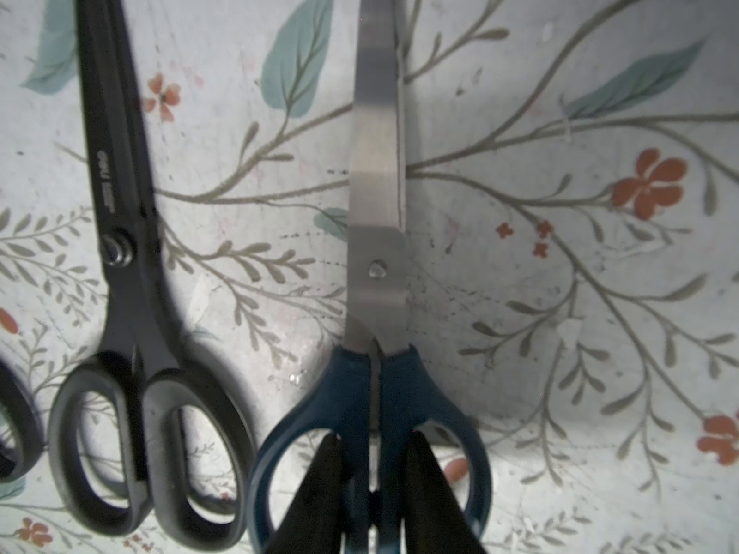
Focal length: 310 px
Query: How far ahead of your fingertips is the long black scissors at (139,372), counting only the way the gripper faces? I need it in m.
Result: Looks like 0.014 meters.
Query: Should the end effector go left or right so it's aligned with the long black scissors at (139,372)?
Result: Should be left.
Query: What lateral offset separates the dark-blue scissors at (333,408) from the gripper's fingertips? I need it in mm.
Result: I'd say 17 millimeters to the left.
